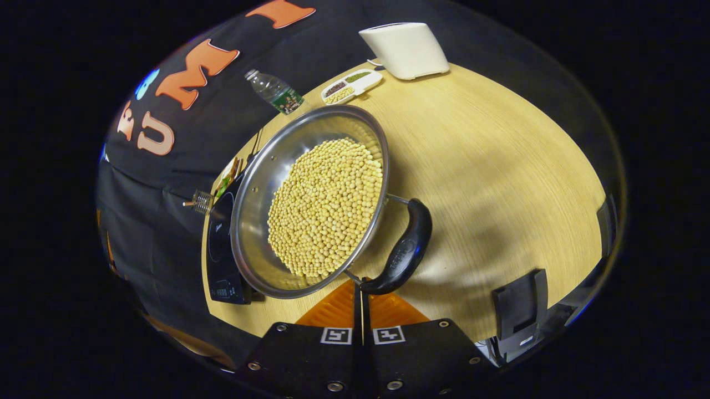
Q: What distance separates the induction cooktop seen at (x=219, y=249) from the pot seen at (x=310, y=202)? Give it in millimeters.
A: 290 mm.
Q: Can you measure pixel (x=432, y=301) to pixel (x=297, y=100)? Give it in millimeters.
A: 436 mm.
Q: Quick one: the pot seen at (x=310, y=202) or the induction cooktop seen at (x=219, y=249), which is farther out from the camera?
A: The induction cooktop.
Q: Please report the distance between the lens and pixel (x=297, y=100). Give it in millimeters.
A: 303 mm.
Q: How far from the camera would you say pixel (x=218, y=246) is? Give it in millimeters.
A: 311 mm.
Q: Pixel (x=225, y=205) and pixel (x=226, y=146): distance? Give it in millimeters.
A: 497 mm.
